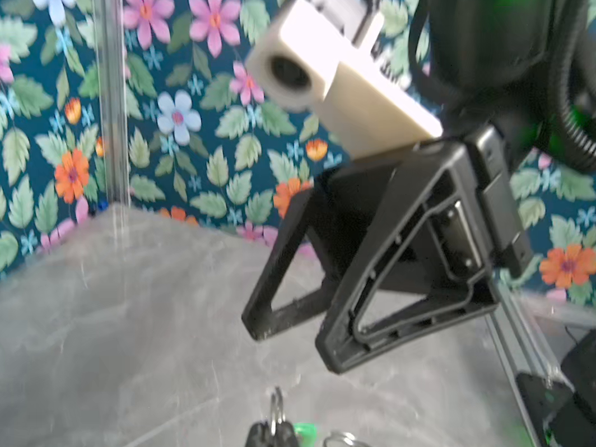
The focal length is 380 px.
From where this photo was taken, how far away is pixel <98, 279>, in centimetres? Just the number.
55.3
I'd like the distance from the camera to pixel <47, 93>. Give it in centimetres. Just the number.
54.2
is pixel <127, 362> behind pixel <91, 102> depth-wise
True or false?
False
